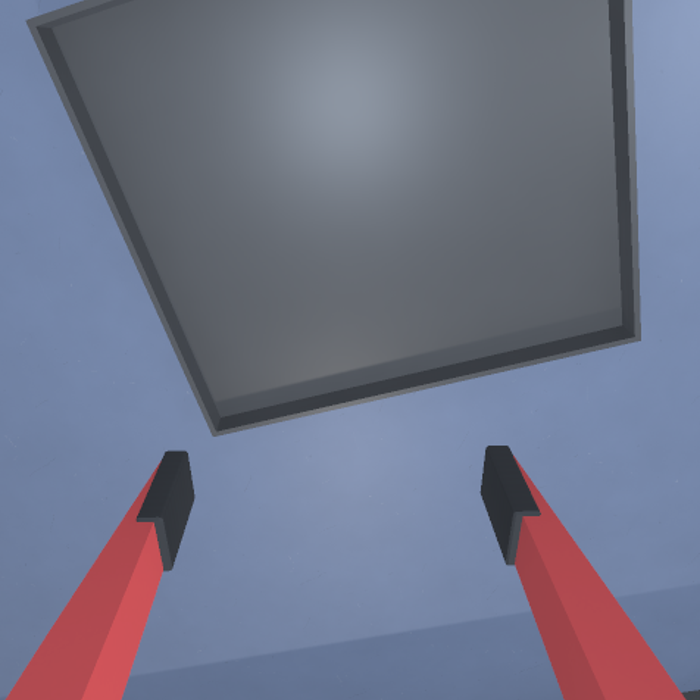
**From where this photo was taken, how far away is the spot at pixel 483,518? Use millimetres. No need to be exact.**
504 mm.

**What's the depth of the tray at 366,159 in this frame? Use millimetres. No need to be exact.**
358 mm.

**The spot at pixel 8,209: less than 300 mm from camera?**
Nope.

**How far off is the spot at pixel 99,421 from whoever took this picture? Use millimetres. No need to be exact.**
448 mm.

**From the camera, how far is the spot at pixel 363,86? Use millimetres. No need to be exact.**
338 mm.

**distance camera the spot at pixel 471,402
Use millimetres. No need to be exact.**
447 mm.

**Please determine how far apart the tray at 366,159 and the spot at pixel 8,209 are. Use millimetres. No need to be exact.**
241 mm.

